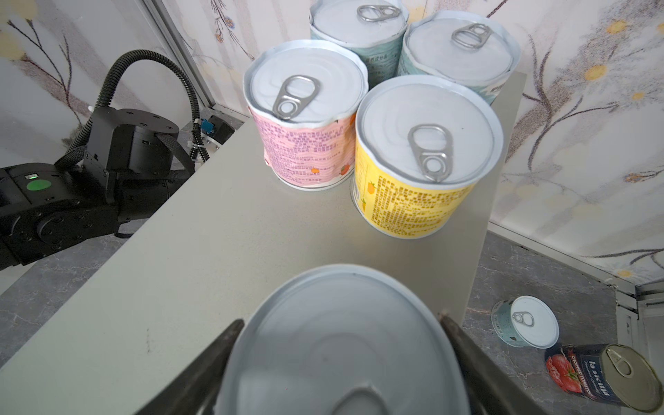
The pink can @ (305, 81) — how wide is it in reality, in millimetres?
57 mm

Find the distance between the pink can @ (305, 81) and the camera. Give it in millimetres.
141 mm

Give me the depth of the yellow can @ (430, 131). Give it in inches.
4.9 in

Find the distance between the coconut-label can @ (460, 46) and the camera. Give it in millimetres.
158 mm

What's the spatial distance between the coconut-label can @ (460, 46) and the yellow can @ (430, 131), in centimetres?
7.9 cm

